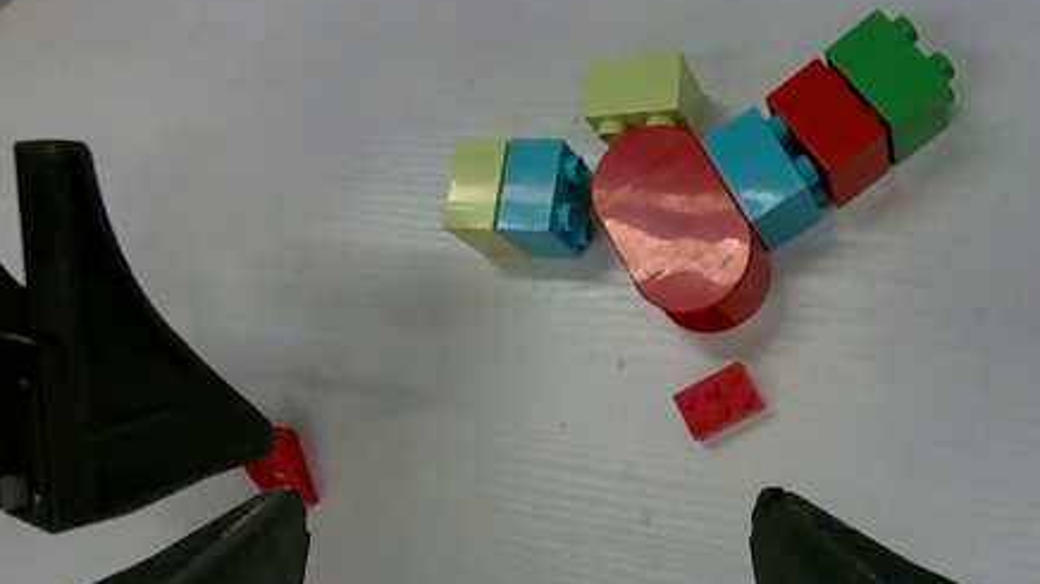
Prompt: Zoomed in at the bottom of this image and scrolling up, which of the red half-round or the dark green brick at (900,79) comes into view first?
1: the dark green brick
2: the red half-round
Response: 2

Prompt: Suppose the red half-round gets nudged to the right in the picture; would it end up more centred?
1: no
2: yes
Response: 1

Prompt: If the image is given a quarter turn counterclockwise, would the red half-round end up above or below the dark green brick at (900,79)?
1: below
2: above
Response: 1

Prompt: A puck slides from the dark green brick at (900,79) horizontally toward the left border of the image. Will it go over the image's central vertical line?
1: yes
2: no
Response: 1

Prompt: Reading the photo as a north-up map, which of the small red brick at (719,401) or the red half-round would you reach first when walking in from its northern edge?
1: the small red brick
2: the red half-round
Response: 2

